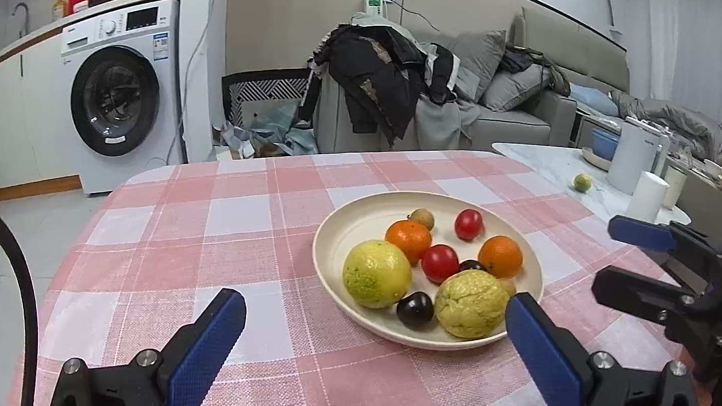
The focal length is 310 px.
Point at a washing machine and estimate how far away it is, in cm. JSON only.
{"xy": [136, 132], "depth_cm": 96.1}
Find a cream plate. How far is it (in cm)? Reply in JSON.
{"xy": [364, 219], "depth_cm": 30.7}
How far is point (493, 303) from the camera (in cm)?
17.8
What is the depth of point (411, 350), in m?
0.193
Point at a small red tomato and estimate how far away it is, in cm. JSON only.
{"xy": [440, 260], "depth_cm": 23.8}
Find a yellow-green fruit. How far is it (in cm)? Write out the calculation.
Location: (375, 267)
Endpoints: (346, 290), (406, 257)
Apparent size = √((406 − 346)² + (290 − 257)²) = 68 px
Physical size ≈ 4.6 cm
Distance = focal length × physical size / apparent size = 310 × 4.6 / 68 = 21.0 cm
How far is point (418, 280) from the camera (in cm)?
25.0
